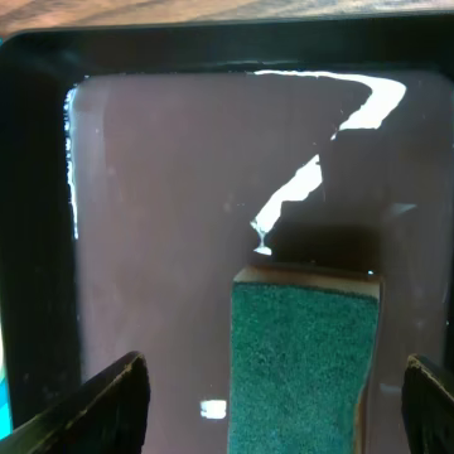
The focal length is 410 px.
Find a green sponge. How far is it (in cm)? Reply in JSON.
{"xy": [304, 314], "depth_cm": 15.1}
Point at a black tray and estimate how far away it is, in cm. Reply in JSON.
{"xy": [452, 43], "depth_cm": 13.1}
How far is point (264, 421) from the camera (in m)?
0.160
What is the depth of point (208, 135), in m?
0.175
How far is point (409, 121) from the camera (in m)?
0.160
